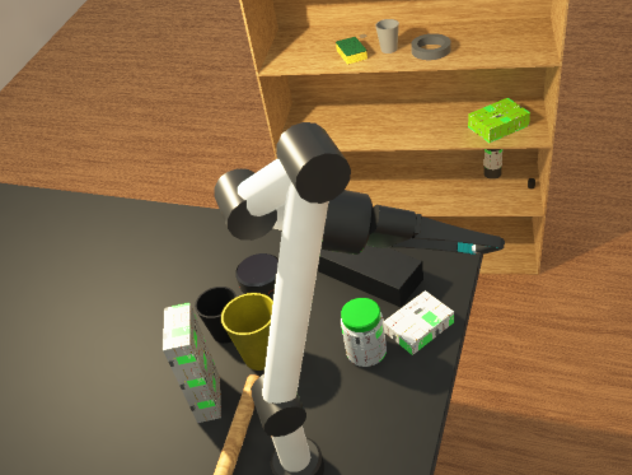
* **depth order the cup at column 249, row 320 vs the box at column 192, row 362 - farther:** The cup
* **distance between the spot at pixel column 364, row 176 and the cup at column 249, row 320:** 1.352 m
* **camera range to the can at column 257, row 274:** 1.238 m
* **the spot at pixel column 441, row 170 range from camera:** 2.370 m
* **camera range to the spot at pixel column 257, row 242:** 1.355 m
* **the spot at pixel column 422, row 338 depth:** 1.090 m
* **the spot at pixel column 580, row 457 distance to camera:** 1.799 m
* **greater camera distance (the spot at pixel column 364, row 176, the spot at pixel column 387, row 223):** The spot at pixel column 364, row 176
